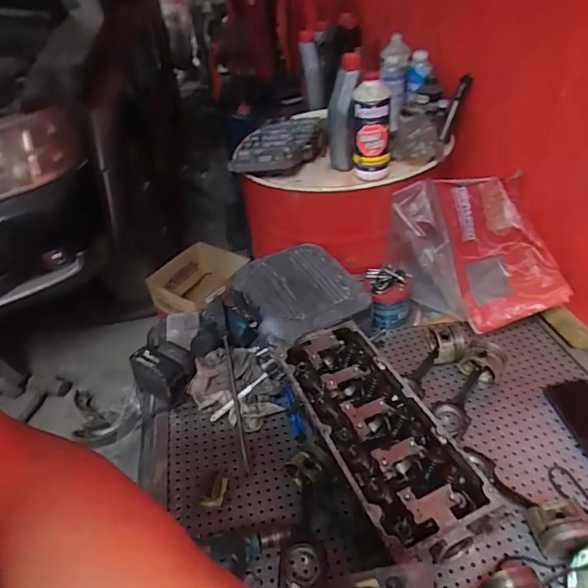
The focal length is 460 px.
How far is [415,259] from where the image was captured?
41.52 inches

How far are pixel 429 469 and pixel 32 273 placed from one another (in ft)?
4.237

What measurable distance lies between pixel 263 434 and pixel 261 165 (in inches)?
22.90

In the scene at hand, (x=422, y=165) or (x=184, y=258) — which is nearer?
(x=422, y=165)

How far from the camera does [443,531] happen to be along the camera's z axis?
21.86 inches

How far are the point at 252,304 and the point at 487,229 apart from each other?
505 mm

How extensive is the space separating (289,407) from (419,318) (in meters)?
0.346

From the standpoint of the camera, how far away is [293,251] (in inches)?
40.25

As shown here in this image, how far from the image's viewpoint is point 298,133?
1116 mm

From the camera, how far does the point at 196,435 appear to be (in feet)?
2.673

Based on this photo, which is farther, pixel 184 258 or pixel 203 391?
pixel 184 258

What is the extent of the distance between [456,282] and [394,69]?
57.8cm

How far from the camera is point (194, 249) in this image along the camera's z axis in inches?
82.04

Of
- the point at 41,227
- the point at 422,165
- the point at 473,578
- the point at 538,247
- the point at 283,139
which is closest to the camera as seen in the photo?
the point at 473,578

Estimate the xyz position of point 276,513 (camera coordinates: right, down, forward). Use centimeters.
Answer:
(-2.7, 33.8, 70.1)

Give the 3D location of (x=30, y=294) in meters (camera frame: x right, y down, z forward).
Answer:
(-0.826, 0.001, 1.429)

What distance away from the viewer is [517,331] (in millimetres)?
909

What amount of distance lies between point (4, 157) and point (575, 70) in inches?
54.77

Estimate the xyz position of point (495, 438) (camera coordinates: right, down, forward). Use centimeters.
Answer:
(33.1, 23.7, 74.9)

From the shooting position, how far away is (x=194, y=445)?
2.621 ft

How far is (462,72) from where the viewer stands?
3.556 feet

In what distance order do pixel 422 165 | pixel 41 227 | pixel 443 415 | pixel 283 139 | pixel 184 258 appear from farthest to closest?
pixel 184 258
pixel 41 227
pixel 283 139
pixel 422 165
pixel 443 415

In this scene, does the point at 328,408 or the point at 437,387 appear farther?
the point at 437,387
